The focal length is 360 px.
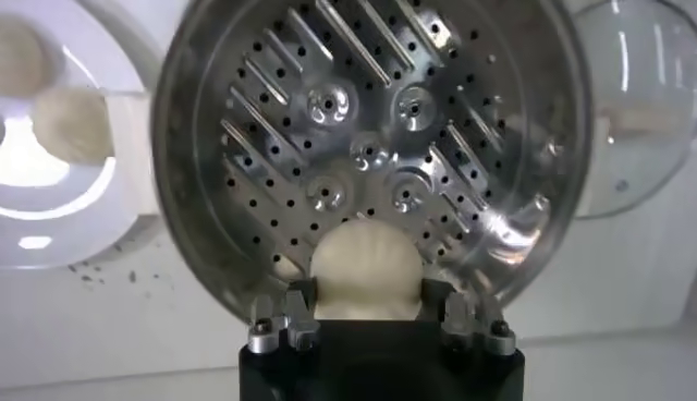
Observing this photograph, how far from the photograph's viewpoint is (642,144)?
0.48m

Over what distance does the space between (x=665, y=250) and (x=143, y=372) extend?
79.0cm

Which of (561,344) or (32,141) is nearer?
(32,141)

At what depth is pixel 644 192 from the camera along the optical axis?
1.647 feet

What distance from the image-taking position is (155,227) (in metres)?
0.43

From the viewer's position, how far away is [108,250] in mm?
434

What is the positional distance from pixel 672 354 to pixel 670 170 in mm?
287

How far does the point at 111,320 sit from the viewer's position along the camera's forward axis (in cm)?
46.2

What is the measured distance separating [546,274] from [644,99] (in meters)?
0.27

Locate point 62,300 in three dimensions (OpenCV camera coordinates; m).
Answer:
(-0.366, 0.124, 0.446)

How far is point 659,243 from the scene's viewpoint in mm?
536

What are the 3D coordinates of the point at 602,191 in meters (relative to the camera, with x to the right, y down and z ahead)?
(0.346, -0.015, 0.489)

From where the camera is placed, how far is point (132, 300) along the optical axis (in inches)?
18.01

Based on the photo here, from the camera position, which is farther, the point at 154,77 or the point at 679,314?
the point at 679,314

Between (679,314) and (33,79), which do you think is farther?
(679,314)

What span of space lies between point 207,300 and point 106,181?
18.9cm

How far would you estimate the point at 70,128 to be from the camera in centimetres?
38.4
